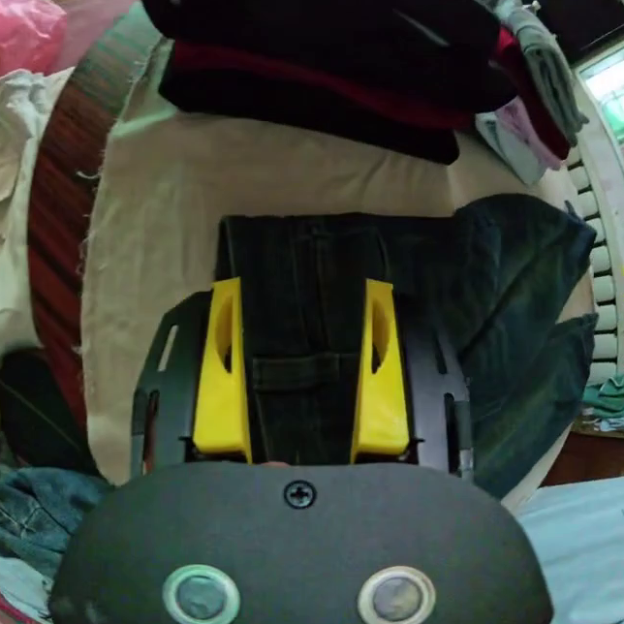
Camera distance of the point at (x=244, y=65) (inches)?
about 7.0 in

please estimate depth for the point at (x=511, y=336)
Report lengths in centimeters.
about 36.1 cm

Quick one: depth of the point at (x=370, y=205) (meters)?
about 0.306 m

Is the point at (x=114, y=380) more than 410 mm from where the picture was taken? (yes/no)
no

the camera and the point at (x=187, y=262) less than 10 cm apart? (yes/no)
no

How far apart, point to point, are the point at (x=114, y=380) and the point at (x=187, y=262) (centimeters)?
about 12.6 cm

